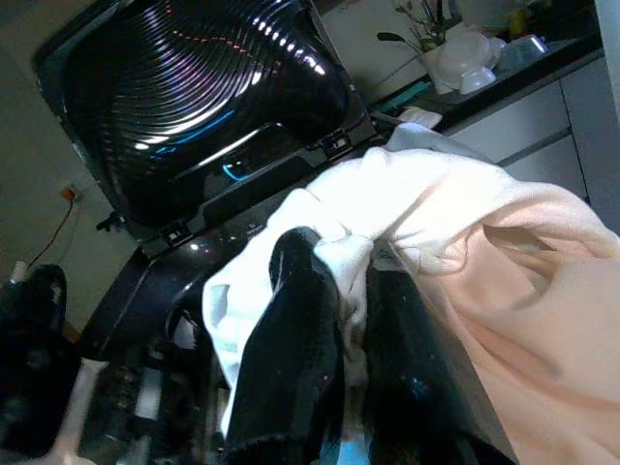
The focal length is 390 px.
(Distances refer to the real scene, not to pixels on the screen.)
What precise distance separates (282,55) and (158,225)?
36.9 centimetres

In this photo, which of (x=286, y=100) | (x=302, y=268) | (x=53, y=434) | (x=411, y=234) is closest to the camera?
(x=302, y=268)

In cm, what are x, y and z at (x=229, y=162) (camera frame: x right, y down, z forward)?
(-13.9, -11.8, 70.6)

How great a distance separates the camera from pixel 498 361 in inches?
3.77

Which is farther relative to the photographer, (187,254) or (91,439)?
(187,254)

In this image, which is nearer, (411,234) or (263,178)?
(411,234)

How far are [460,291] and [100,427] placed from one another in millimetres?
150

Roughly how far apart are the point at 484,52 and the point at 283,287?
1.220 m

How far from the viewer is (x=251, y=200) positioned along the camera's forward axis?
766 mm

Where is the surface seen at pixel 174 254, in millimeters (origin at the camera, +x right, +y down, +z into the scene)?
(-253, 52, 753)

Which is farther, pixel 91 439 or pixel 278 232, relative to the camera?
pixel 91 439

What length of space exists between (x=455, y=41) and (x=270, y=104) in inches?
30.60

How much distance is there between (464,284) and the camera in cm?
10.5

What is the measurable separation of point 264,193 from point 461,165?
2.202 ft

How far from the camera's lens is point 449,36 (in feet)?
4.138

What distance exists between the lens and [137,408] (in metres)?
0.168

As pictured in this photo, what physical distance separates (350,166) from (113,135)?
667 mm

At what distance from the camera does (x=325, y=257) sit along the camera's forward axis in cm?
7.8

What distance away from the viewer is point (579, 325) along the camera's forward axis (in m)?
0.091

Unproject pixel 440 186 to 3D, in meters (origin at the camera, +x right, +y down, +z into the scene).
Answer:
(0.036, -0.011, 0.103)

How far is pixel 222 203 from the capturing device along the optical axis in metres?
0.760

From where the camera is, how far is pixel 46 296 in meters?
0.165

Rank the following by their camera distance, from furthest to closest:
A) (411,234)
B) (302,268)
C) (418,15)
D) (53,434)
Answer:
1. (418,15)
2. (53,434)
3. (411,234)
4. (302,268)
